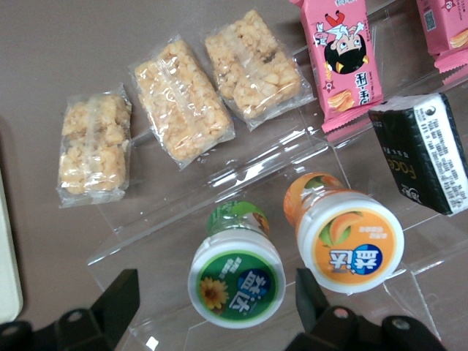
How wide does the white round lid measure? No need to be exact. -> About 52 mm
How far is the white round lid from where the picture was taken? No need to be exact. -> About 153 mm
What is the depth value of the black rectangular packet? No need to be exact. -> About 167 mm
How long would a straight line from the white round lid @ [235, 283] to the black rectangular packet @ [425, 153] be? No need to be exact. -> About 135 mm
